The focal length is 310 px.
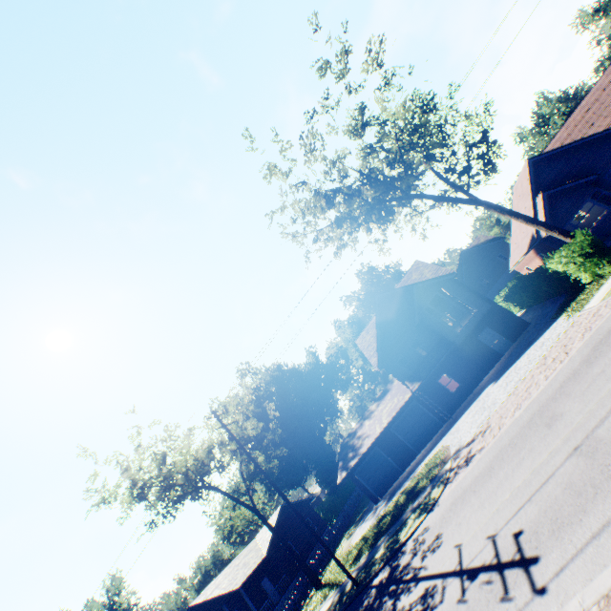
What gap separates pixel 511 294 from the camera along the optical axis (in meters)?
27.8

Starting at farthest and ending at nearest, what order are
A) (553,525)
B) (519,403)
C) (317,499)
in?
(317,499) → (519,403) → (553,525)

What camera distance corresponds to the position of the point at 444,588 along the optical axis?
28.1 ft

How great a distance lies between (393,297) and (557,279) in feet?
39.8

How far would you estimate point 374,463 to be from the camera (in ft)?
90.8

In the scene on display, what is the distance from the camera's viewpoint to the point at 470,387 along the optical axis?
994 inches

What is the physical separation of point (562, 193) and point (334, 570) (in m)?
33.2

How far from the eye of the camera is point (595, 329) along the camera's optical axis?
12.0 m

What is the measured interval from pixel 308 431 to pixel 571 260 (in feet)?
157

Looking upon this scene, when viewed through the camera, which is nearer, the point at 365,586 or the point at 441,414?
the point at 365,586

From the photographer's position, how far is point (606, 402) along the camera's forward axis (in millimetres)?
8086

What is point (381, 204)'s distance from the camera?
75.9ft

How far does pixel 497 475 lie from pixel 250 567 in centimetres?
2826

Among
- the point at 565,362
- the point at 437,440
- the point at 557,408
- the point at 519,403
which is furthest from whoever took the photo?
the point at 437,440

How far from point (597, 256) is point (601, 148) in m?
15.3

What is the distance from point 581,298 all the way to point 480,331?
904 cm

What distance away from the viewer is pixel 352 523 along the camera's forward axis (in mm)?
31094

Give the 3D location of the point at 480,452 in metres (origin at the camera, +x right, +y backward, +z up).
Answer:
(7.74, -13.49, -6.51)

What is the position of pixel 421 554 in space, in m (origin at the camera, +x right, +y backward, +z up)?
(4.37, -11.51, -9.37)

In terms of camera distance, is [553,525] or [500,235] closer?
[553,525]

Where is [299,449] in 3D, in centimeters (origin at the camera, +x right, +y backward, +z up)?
(-104, -5100, -2399)

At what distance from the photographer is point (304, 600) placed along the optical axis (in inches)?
920
